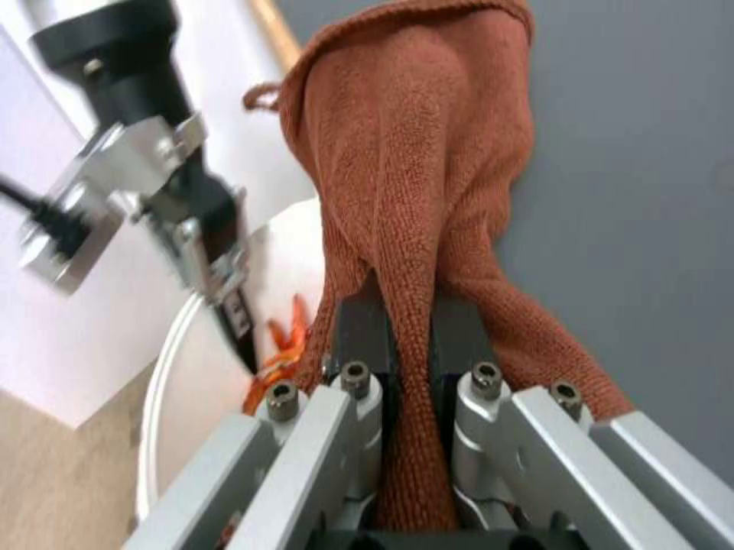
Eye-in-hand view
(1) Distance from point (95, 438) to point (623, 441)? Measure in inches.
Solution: 41.0
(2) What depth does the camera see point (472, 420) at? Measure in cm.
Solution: 8.3
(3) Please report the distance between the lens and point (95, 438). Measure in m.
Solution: 0.837
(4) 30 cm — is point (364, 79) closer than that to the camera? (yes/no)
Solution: Yes
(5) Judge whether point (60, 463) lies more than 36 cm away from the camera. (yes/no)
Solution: Yes
